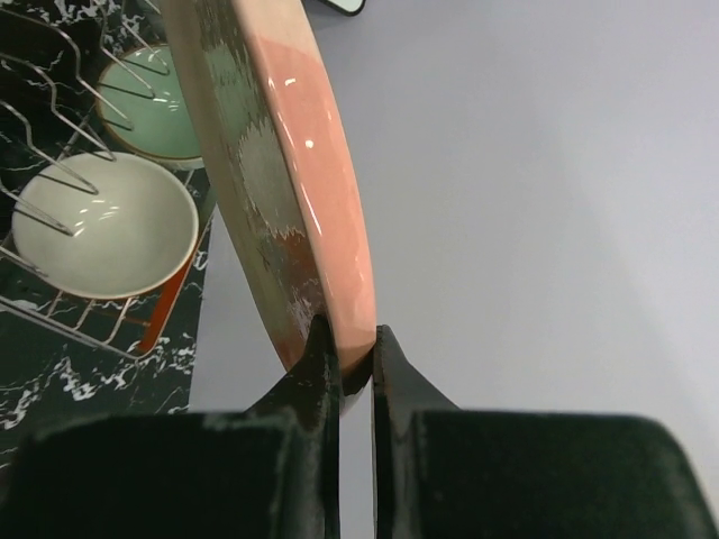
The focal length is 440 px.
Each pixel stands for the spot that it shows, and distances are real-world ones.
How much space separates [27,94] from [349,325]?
0.36m

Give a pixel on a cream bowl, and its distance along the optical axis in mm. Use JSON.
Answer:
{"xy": [107, 225], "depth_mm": 352}

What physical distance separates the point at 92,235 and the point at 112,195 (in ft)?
0.12

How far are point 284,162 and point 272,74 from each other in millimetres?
16

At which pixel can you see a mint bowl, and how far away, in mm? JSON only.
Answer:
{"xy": [152, 112], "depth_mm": 394}

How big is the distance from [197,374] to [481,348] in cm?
40.5

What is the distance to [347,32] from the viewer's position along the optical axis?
569 millimetres

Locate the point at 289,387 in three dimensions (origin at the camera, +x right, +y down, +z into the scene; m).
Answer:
(-0.015, 0.023, 0.089)

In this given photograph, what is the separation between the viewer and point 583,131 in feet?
1.70

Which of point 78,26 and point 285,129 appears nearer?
point 285,129

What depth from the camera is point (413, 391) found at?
87mm

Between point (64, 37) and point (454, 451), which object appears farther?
point (64, 37)

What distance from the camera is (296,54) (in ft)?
0.28

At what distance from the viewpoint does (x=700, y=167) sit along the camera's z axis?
1.621 ft

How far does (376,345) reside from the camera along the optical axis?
0.12 metres

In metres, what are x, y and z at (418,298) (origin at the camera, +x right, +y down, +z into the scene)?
(0.070, 0.031, 0.568)

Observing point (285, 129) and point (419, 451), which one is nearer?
point (419, 451)

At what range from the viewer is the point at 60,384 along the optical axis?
0.40 metres

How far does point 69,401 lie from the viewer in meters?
0.42
